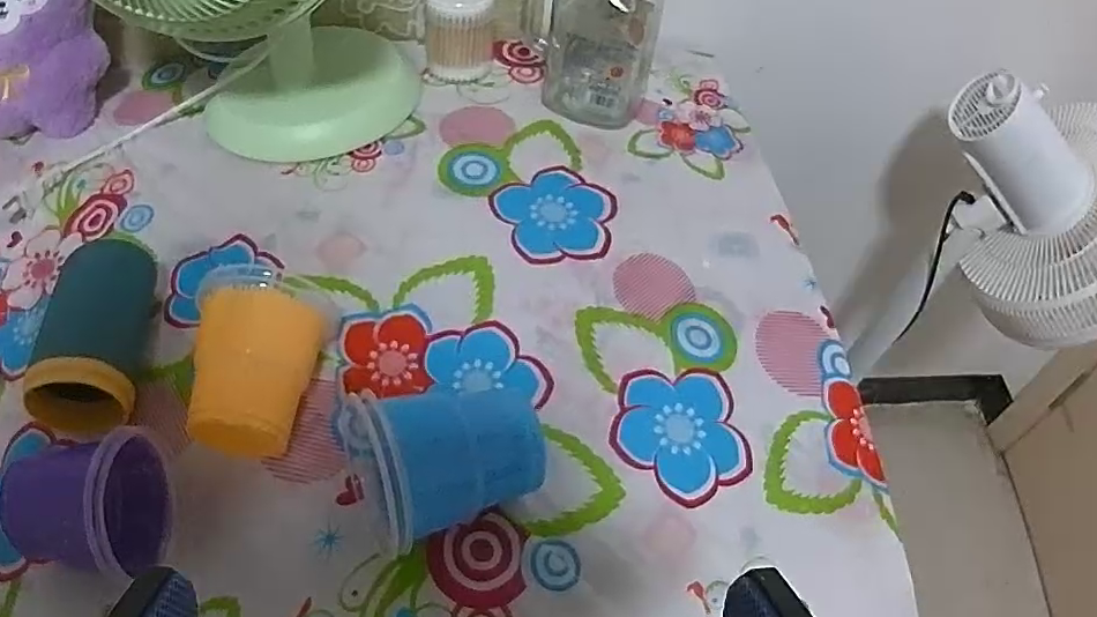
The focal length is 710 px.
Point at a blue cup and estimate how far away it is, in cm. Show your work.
Position in the image: (435, 459)
Edges: (425, 394), (475, 516)
Size in the image = √((475 − 425)² + (516 − 394)²) = 132 px
True size ≈ 5.9 cm
Distance from the camera = focal length × true size ÷ size in the image = 710 × 5.9 ÷ 132 = 31.7 cm
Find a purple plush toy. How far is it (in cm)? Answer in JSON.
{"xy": [37, 52], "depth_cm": 46.1}
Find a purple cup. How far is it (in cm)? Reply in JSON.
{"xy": [89, 506], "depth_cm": 27.8}
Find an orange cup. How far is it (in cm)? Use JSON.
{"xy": [262, 334], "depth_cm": 34.0}
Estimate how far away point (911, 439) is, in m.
1.20
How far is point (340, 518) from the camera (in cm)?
35.1
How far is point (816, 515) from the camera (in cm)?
35.0
